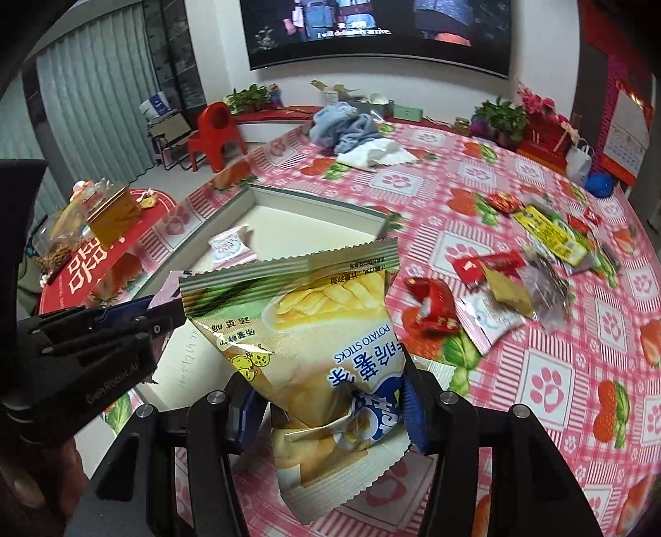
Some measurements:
### How far back from the lens is the surface at column 442, row 107?
(A) 206.0 cm
(B) 119.6 cm
(B)

### how about the surface at column 288, row 422, is it farther than 20 cm from the camera
(A) No
(B) Yes
(A)

### How far is the surface at column 308, row 470 from me, looking through this camera?
(A) 7.6 cm
(B) 3.6 cm
(A)

### Which would the camera see as farther away: the surface at column 373, row 448 or the surface at column 216, row 90?
(A) the surface at column 373, row 448
(B) the surface at column 216, row 90
(B)

